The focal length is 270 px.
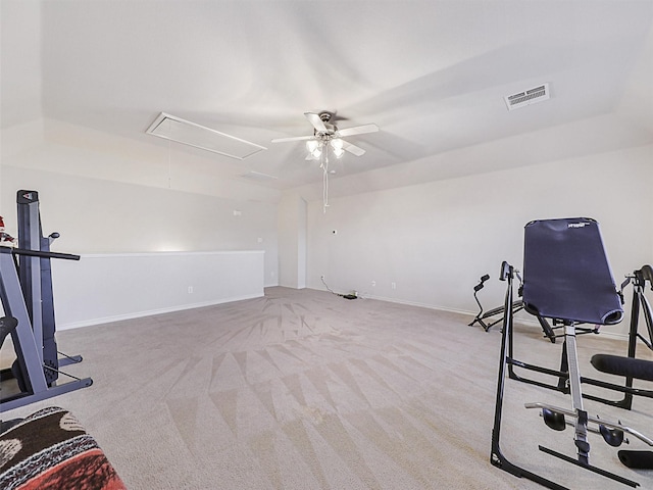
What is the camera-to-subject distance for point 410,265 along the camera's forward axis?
5695 millimetres

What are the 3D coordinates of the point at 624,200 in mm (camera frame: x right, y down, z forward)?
(4038, -601, 3641)

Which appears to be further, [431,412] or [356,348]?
[356,348]

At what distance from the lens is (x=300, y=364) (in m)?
2.72

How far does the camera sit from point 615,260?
371cm

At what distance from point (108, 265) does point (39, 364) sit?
2.59 m

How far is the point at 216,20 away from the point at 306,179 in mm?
4441

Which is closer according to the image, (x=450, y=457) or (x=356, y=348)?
(x=450, y=457)

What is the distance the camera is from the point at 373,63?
7.80 feet

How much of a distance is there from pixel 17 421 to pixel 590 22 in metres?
3.98

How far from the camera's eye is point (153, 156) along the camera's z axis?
4703mm

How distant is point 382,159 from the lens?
5.01m

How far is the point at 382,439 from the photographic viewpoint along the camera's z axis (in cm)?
168

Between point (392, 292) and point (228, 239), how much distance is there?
4.27 m

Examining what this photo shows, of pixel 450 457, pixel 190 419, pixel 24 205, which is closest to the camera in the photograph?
pixel 450 457

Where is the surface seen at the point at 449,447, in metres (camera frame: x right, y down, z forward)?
(0.74, 1.22, 1.62)

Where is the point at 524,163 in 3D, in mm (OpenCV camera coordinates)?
(3175, -1298, 4305)

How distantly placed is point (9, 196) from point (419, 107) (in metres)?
5.86

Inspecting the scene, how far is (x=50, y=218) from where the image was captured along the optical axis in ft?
14.3

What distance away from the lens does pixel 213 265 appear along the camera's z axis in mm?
5590

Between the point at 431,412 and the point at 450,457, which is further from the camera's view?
the point at 431,412

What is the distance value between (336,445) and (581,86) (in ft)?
12.8

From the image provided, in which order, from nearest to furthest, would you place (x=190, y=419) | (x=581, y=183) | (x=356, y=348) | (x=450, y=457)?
1. (x=450, y=457)
2. (x=190, y=419)
3. (x=356, y=348)
4. (x=581, y=183)
